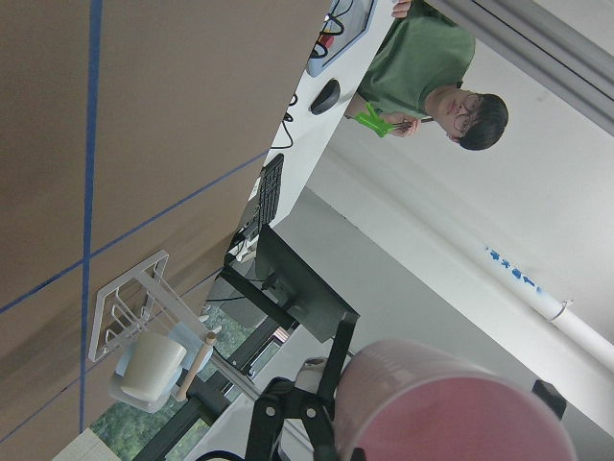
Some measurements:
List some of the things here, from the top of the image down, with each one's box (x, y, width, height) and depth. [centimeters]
black computer mouse: [309, 79, 32, 36]; 118.5 cm
black keyboard: [257, 154, 27, 78]; 127.6 cm
black monitor: [221, 225, 138, 117]; 123.7 cm
white metal rack: [88, 251, 172, 149]; 80.4 cm
white cup: [120, 331, 66, 71]; 65.1 cm

